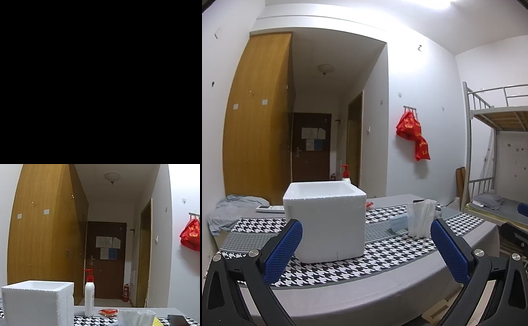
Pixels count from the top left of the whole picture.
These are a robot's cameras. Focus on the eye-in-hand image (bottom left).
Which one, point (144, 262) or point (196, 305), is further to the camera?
point (144, 262)

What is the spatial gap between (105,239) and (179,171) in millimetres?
2852

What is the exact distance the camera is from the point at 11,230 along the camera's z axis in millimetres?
1755

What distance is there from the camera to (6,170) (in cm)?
151.7

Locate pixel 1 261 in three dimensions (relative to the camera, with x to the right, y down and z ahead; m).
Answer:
(-1.133, 0.120, 1.592)

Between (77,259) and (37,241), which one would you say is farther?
(77,259)

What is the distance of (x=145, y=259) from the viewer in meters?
3.052

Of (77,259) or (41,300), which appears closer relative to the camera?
(41,300)

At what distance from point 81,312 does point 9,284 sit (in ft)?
4.708

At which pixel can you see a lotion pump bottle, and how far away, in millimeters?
[89, 298], 627 millimeters

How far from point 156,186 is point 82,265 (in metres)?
2.501

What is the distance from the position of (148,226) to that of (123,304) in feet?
6.094

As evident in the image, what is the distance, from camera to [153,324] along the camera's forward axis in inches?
16.67

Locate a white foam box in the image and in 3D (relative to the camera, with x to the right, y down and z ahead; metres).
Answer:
(37, 312), at (-0.156, 0.158, 0.347)

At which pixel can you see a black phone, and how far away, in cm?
[179, 322], 52.4 cm

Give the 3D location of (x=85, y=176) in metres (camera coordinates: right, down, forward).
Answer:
(-0.273, -1.339, 2.876)

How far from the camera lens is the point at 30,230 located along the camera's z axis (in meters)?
1.737

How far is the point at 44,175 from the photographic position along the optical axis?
5.962ft

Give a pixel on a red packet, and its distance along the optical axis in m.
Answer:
[108, 312], 0.632 m

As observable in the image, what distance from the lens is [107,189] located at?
3405 millimetres

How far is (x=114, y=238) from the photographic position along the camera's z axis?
167.35 inches
